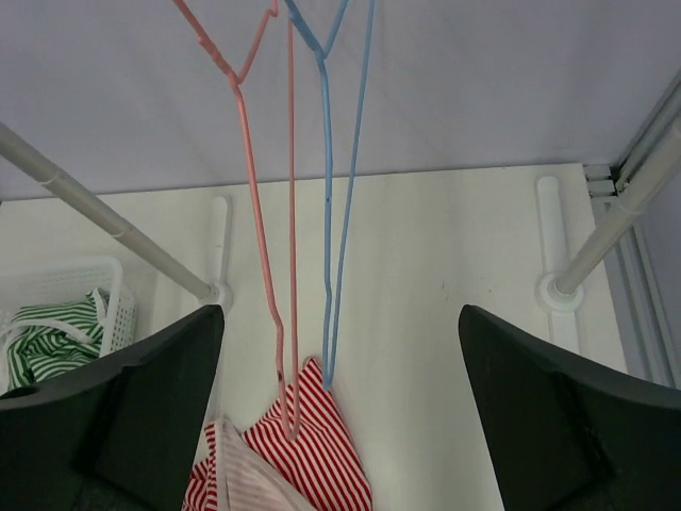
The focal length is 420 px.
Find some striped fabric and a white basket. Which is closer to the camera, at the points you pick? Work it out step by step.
Striped fabric: at (320, 463), depth ≈ 53.4 cm
White basket: at (53, 282), depth ≈ 65.1 cm
Comparison: 53.4 < 65.1
Closer to the camera: striped fabric
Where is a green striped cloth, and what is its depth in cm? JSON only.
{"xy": [53, 340], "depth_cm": 58.9}
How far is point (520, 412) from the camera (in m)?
0.099
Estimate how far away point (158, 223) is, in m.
0.754
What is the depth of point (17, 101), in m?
0.581
